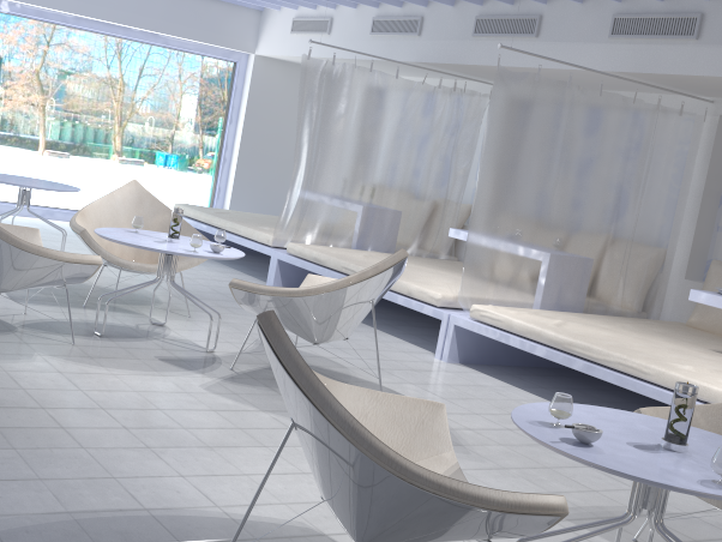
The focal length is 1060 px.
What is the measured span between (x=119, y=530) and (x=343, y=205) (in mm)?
5870

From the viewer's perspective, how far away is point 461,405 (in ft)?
18.1

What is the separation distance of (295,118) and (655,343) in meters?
6.20

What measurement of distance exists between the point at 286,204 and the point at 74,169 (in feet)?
14.8

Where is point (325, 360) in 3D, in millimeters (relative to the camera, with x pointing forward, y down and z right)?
(6041, 506, -202)

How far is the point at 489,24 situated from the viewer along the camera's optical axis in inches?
319

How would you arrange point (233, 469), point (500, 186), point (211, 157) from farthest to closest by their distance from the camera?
1. point (211, 157)
2. point (500, 186)
3. point (233, 469)

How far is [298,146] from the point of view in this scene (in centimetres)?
845

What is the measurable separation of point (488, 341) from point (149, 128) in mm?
6915

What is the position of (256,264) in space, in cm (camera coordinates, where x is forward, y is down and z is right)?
(980, -6, -97)

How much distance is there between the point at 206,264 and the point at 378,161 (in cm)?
175

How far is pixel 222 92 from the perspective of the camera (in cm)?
1294

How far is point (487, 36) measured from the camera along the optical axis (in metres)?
8.11

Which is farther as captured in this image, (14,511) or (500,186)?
(500,186)

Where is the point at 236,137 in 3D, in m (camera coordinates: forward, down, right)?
(11.29, -1.43, -1.33)

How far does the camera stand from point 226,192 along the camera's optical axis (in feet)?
37.4

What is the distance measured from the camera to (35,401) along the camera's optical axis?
4.18 m

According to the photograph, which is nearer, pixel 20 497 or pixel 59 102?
pixel 20 497

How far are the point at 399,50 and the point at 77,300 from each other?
154 inches

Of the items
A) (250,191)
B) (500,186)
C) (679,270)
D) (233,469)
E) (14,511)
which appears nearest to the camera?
(14,511)

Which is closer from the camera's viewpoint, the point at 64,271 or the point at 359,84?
the point at 64,271

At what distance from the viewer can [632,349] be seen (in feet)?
19.2

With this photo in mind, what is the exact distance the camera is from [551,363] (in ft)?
23.6
